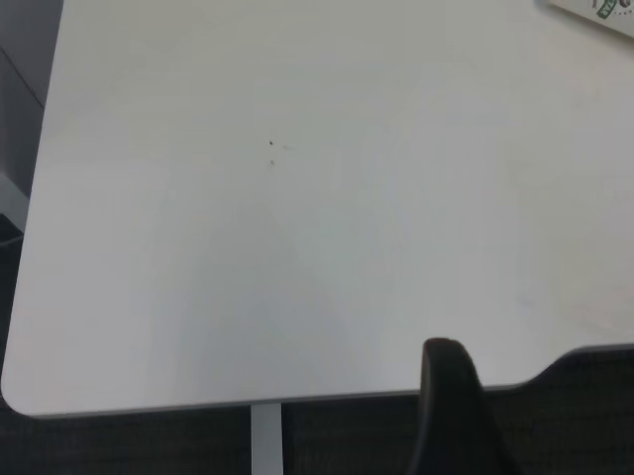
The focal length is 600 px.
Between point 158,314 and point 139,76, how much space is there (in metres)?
0.26

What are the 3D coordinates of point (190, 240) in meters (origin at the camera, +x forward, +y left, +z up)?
(0.531, 0.116, 0.003)

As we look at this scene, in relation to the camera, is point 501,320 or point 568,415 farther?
point 568,415

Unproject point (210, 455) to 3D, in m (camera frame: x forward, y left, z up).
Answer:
(1.212, 0.225, -0.420)

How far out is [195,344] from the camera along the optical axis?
19.28 inches

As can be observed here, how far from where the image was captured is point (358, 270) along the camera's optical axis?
0.51 m

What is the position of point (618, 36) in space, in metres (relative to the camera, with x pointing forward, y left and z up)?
(0.606, -0.291, 0.207)

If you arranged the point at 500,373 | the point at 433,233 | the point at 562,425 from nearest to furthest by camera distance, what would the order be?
the point at 500,373, the point at 433,233, the point at 562,425

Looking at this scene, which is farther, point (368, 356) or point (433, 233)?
point (433, 233)

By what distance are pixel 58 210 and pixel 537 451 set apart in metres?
1.01

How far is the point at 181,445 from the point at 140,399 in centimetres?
81.3

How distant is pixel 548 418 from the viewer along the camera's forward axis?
1211 mm

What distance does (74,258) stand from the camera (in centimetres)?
52.9

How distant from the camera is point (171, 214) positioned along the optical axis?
0.54 m

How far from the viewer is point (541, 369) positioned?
467 mm

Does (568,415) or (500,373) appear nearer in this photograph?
(500,373)

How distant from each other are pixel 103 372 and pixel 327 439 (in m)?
0.80

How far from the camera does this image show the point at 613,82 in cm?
58.1

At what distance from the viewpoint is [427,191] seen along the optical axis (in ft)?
1.77

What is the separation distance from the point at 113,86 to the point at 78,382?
297 millimetres

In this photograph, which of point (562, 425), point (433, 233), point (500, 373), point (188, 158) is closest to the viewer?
point (500, 373)

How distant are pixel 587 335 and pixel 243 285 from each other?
0.28m

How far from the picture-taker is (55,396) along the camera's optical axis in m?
0.48
